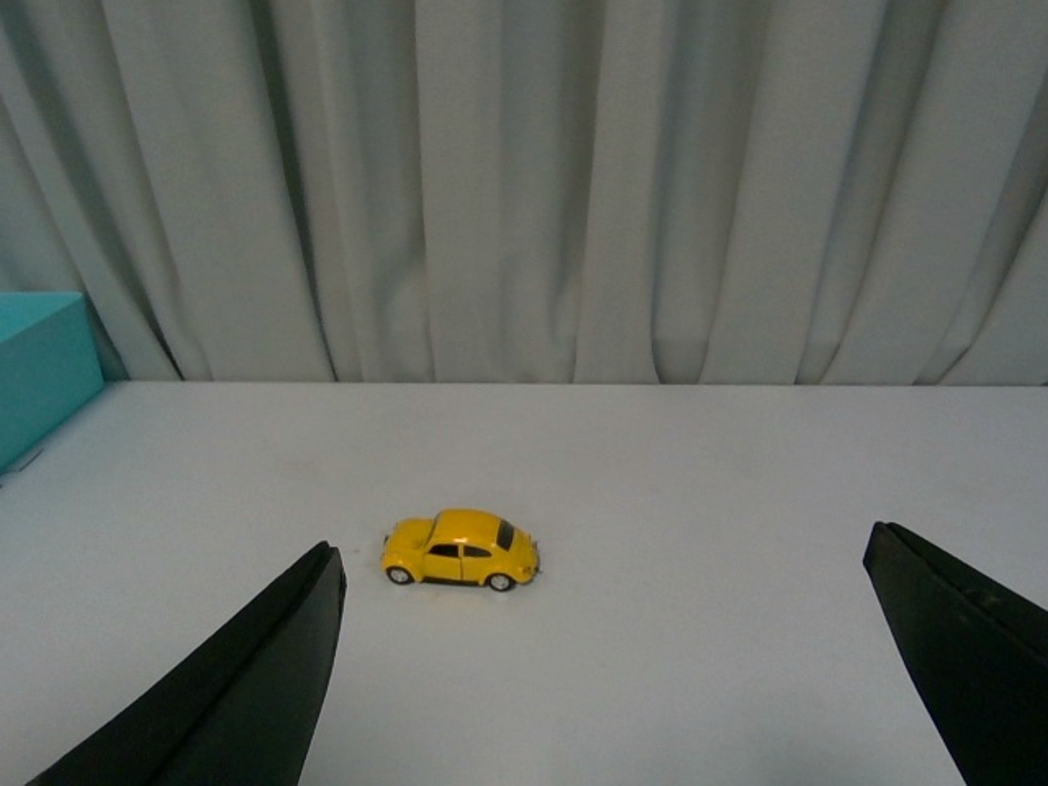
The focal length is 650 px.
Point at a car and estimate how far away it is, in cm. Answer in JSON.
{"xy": [460, 547], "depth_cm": 41.4}
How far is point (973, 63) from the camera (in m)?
0.488
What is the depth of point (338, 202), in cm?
55.7
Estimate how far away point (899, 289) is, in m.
0.597
